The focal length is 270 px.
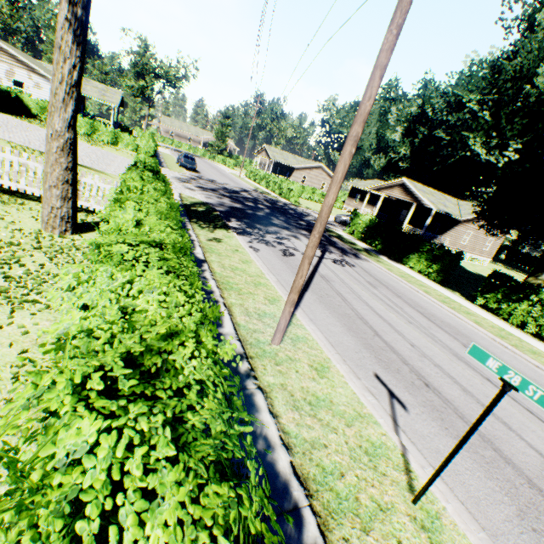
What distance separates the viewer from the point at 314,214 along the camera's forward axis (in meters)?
30.7

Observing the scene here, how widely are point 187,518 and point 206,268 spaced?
7434 mm

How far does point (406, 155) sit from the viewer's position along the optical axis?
169ft

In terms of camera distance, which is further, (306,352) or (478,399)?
(478,399)

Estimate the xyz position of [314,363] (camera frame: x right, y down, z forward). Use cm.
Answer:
(90, 193, 573)

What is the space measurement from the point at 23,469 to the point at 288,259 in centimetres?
1125

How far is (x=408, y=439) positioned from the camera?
478cm

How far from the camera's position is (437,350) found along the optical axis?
8.34m

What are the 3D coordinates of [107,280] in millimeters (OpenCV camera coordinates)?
(-1537, 83, 2541)

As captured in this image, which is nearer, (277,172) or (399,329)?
(399,329)

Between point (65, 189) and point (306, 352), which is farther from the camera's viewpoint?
point (65, 189)

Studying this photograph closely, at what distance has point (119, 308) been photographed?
254 cm

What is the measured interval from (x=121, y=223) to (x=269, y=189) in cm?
3787

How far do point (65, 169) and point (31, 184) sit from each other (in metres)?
2.77

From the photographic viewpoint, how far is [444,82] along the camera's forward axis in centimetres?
1207

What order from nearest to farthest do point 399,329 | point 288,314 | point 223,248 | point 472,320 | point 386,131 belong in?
point 288,314 → point 399,329 → point 223,248 → point 472,320 → point 386,131

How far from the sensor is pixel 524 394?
9.12ft

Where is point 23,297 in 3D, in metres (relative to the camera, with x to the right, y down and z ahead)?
(-4.56, 0.46, 4.99)

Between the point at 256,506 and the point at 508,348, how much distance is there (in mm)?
12937

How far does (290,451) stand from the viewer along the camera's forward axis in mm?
3764

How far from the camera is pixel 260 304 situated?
735 centimetres

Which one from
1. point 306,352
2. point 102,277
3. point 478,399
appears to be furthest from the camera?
point 478,399

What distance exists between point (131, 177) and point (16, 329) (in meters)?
4.84
